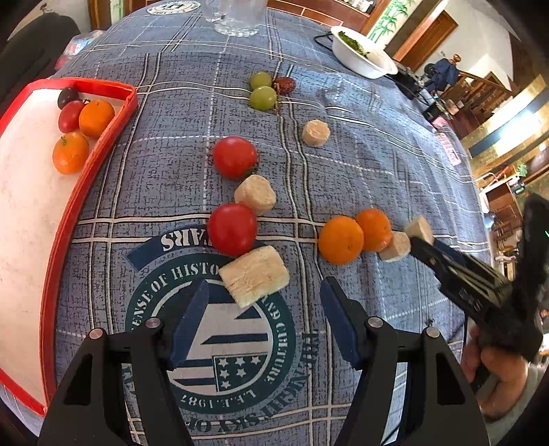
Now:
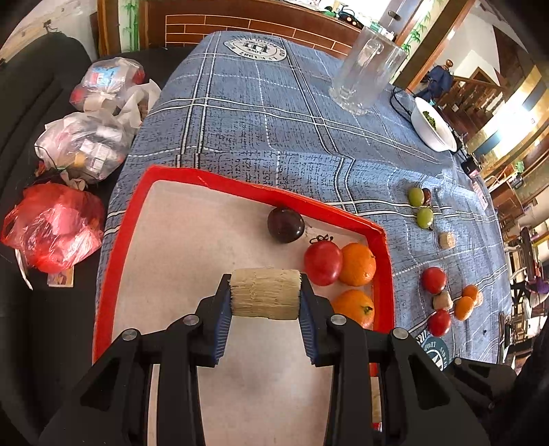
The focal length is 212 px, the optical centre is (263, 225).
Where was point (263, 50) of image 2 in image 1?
[177, 7]
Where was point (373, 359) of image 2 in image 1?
on the gripper
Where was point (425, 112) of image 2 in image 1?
[343, 34]
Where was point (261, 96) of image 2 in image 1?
[137, 36]
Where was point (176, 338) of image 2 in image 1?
on the gripper
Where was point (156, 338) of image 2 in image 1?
on the gripper
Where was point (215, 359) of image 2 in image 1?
on the gripper
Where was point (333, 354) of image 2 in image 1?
on the gripper
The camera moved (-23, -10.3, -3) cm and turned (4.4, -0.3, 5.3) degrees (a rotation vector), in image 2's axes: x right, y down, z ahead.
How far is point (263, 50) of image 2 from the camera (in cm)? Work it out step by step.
In image 1: (177, 7)
Lens distortion: too large to triangulate
Depth by eye: about 30.5 cm
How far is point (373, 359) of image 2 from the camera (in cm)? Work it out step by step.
In image 1: it moves with the camera, so can't triangulate
Depth by eye: about 6.3 cm
